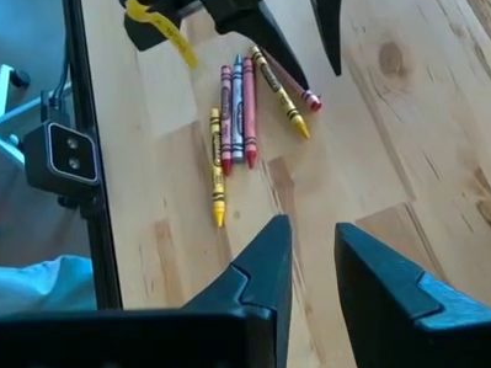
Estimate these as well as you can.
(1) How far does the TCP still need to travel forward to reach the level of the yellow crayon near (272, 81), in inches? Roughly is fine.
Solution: 8
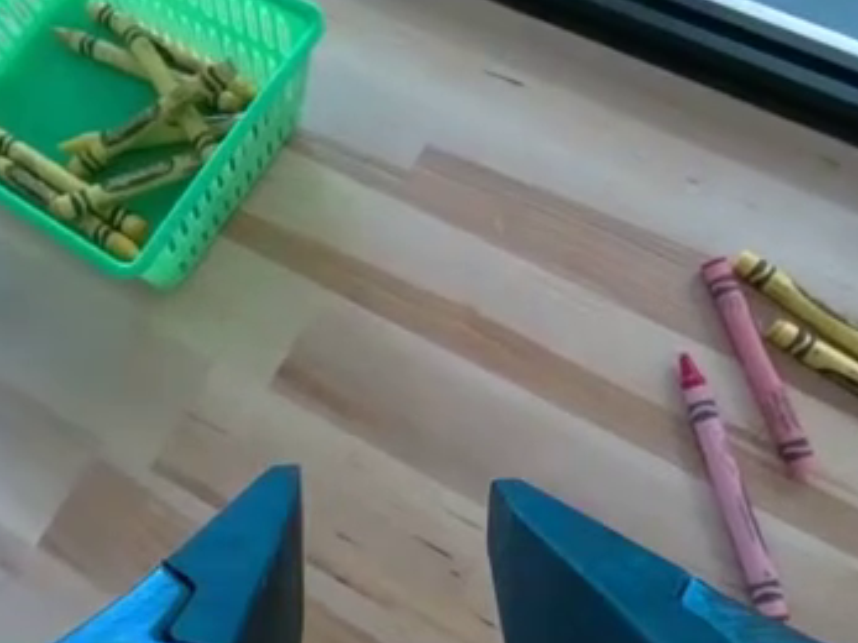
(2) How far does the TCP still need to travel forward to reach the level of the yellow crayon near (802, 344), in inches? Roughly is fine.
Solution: 6
